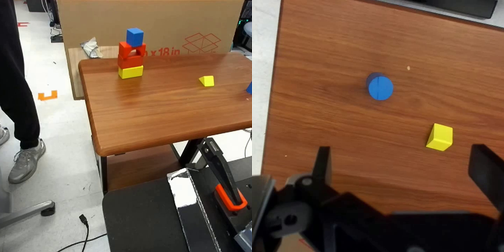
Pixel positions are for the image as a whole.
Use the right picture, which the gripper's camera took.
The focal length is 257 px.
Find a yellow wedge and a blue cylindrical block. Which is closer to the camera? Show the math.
Yellow wedge: at (441, 137), depth: about 38.7 cm
Blue cylindrical block: at (380, 87), depth: about 31.6 cm
Depths: 31.6 < 38.7
Closer: blue cylindrical block
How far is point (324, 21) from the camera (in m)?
0.359
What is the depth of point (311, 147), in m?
0.416
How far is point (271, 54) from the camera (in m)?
1.171
